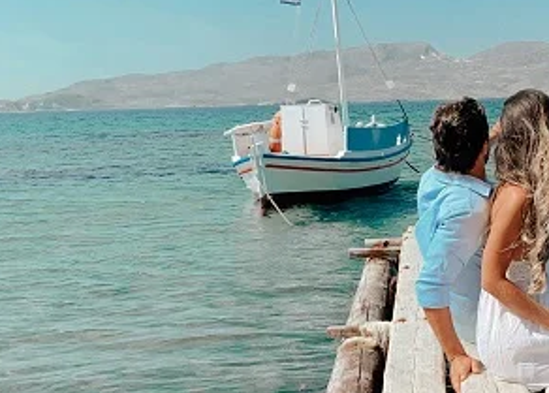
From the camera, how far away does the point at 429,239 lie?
579cm

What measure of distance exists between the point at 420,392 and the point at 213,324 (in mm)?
7256

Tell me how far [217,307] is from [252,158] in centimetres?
1353

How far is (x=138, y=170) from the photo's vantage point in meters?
51.2

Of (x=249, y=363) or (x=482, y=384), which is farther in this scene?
(x=249, y=363)

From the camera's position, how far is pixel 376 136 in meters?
30.4

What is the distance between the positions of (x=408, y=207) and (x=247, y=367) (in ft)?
59.2

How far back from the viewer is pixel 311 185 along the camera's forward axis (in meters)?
28.2

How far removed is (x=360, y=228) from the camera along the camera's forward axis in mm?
23610

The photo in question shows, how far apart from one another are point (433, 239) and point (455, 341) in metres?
0.70

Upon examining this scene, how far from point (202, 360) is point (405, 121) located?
22808 mm

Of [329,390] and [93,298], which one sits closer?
[329,390]

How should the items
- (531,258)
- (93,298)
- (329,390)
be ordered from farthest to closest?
1. (93,298)
2. (329,390)
3. (531,258)

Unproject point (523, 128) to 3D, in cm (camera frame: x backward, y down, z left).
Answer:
(-514, -40, -148)

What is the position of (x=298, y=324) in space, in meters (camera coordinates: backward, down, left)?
(-12.92, 1.83, -0.36)

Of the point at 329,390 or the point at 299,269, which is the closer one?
the point at 329,390

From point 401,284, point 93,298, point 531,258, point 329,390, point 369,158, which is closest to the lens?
point 531,258

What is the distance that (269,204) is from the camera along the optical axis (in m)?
27.9

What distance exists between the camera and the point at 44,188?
134 feet

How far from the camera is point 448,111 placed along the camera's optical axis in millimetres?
5596

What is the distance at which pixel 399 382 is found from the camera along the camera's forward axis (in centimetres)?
641

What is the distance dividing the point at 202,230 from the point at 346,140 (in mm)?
6769

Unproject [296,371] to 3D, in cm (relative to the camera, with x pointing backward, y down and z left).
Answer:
(-1048, 203, -27)
